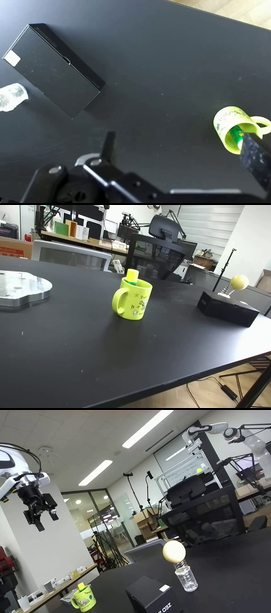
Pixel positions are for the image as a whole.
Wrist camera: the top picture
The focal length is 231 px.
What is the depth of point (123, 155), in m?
0.676
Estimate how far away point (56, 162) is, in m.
0.698
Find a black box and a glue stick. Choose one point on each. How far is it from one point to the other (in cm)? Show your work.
Black box: pixel (52, 71), depth: about 50.9 cm
Glue stick: pixel (236, 134), depth: about 55.7 cm
Difference across the image: about 44.9 cm
Depth difference = 55.7 - 50.9 = 4.8 cm
Total distance = sqrt(difference across the image^2 + depth difference^2) = sqrt(44.9^2 + 4.8^2) = 45.2 cm
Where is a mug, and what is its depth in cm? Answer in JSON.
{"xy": [228, 119], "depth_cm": 54.0}
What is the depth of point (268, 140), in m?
0.632
